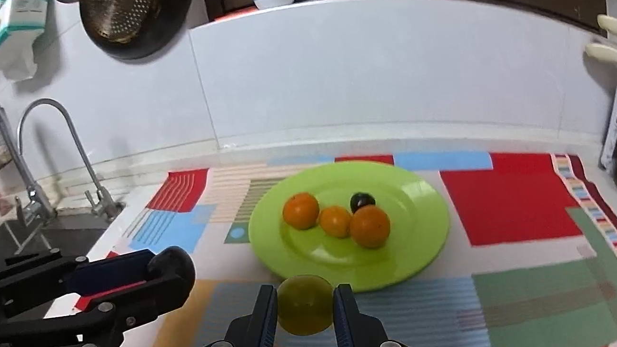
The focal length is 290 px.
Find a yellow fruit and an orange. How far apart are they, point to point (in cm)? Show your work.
Yellow fruit: at (333, 218), depth ≈ 29.5 cm
Orange: at (370, 223), depth ≈ 27.1 cm
Difference in the image plane ≈ 3.3 cm
Depth difference = 29.5 - 27.1 = 2.4 cm
Straight-line distance = √(difference in the image plane² + depth difference²) = √(3.3² + 2.4²) = 4.1 cm
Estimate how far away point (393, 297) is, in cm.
24.2
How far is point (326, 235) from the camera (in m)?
0.313
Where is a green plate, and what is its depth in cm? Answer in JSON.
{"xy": [418, 212], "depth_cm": 30.8}
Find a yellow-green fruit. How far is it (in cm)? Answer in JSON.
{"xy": [304, 298], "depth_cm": 12.4}
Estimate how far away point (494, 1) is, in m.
0.297
